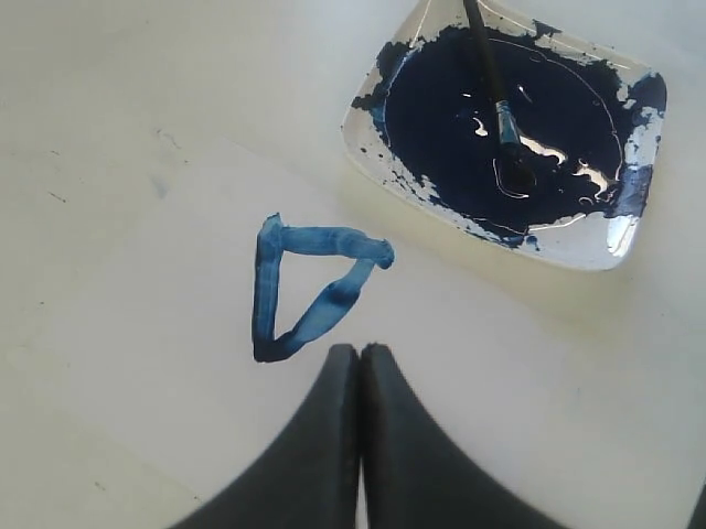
So how far away from us is the tray @ x=618, y=248 in this picture? If it isn't there, say n/a.
39.2 cm.

I'm wondering how far the paper @ x=167, y=332 is from point x=107, y=273. If it isn't there, say n/a.
6.0 cm.

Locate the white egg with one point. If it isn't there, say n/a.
n/a

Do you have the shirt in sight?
No.

